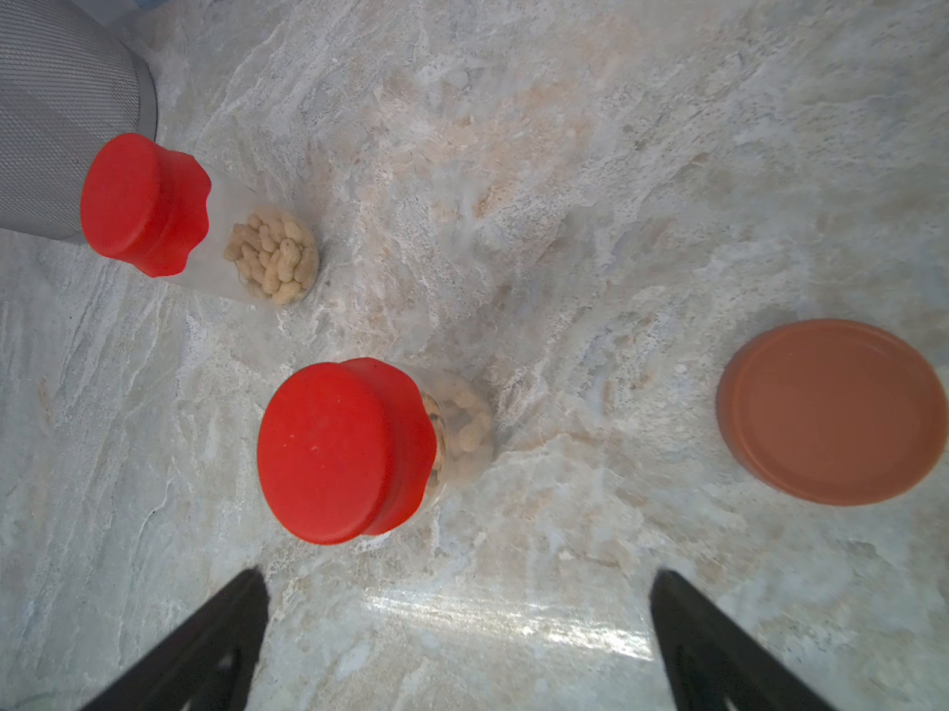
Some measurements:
With the gripper at the image centre, which of its sides is more likely to bump the brown lid, left or right? right
If horizontal pixel positions are counted from the image's right edge, is the jar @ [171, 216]'s value smaller or larger than the gripper's? larger
If the brown lid were in the middle of the frame, which direction, left or right, would the camera turn to put the jar there instead? left
If the photo were rotated 90 degrees clockwise, which would be further right: the brown lid or the jar? the jar
